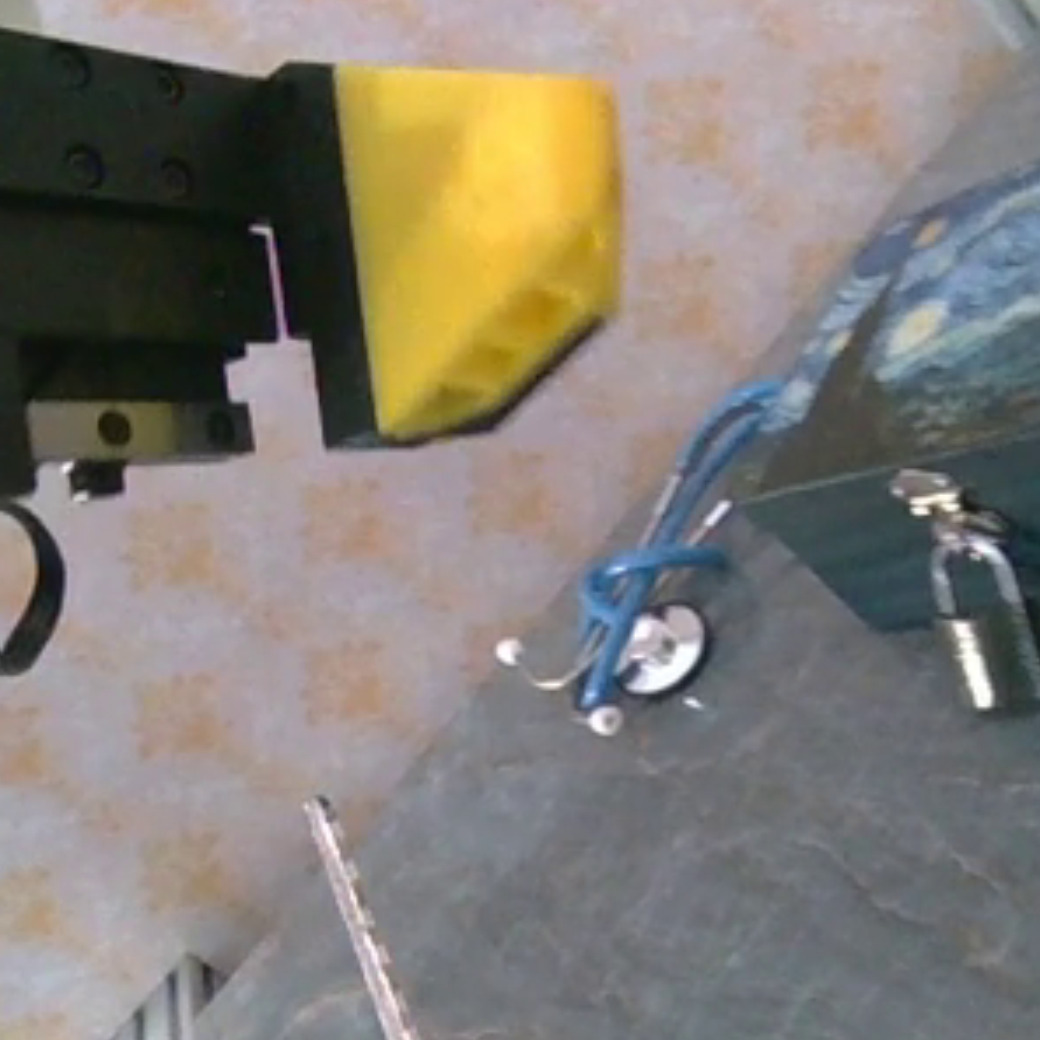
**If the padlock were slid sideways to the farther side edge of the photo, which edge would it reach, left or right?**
Left

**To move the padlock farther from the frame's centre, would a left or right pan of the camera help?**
Left

